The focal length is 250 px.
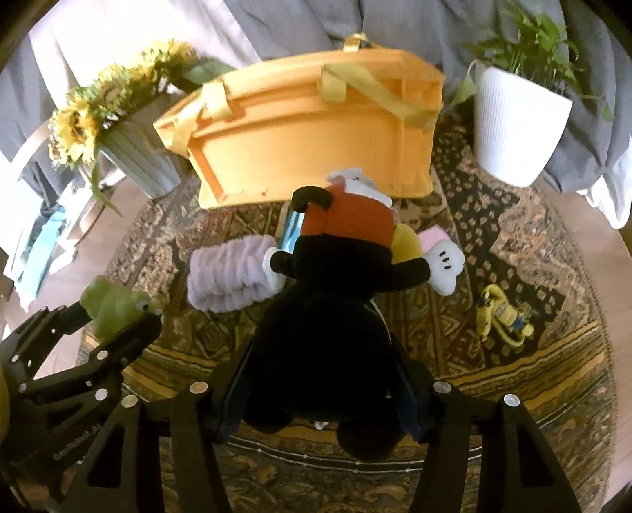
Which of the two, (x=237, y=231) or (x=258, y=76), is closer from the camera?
(x=258, y=76)

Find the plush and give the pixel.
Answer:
[324, 318]

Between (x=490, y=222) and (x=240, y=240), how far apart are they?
0.263 m

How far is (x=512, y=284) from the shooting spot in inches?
7.22

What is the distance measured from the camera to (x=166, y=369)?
0.635 ft

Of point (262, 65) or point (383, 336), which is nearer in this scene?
point (383, 336)

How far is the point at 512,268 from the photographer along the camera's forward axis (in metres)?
0.193

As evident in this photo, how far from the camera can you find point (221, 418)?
0.202ft

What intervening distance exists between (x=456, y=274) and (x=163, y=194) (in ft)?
1.482

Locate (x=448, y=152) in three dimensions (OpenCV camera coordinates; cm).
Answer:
(19.4, -15.7, 31.2)

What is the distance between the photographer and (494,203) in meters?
0.244

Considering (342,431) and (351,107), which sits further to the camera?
(351,107)

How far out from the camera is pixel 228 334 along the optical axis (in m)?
0.207

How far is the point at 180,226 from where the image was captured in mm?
312

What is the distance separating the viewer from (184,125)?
19.9 centimetres

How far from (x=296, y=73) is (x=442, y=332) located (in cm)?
23.9

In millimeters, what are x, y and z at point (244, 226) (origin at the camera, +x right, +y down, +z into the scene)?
(-83, -35, 284)

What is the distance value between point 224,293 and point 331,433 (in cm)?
13.9
